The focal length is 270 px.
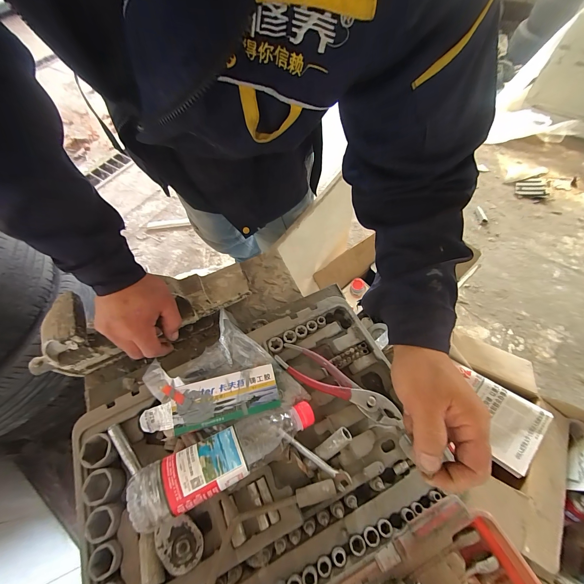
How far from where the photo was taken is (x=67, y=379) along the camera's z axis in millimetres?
753

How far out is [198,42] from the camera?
0.538ft

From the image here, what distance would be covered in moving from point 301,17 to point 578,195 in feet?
7.925

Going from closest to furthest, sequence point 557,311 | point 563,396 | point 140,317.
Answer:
point 140,317 → point 563,396 → point 557,311

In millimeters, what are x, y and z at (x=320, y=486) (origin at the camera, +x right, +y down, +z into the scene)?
(36, 246, 344)

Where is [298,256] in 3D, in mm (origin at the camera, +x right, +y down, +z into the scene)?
(25, -149, 1131)

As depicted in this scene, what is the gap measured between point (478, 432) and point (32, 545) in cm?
110.4

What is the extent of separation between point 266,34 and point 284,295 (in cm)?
40.0

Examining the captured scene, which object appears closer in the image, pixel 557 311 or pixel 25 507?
pixel 25 507

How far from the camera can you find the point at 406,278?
1.013 ft

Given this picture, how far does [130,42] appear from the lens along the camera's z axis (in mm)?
172

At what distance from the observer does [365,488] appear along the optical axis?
36.7cm

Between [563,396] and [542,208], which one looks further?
[542,208]

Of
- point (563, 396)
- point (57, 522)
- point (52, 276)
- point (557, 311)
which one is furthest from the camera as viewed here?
point (557, 311)

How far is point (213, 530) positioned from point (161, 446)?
13.4 centimetres

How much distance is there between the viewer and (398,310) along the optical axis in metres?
0.308

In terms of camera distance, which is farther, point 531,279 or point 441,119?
point 531,279

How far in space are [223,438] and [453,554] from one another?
11.88 inches

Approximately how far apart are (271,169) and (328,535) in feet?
1.721

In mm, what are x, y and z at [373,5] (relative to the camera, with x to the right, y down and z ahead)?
(47, -166, 158)

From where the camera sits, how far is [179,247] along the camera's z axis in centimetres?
159.1

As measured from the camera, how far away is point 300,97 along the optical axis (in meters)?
0.210

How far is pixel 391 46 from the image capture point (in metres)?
0.182
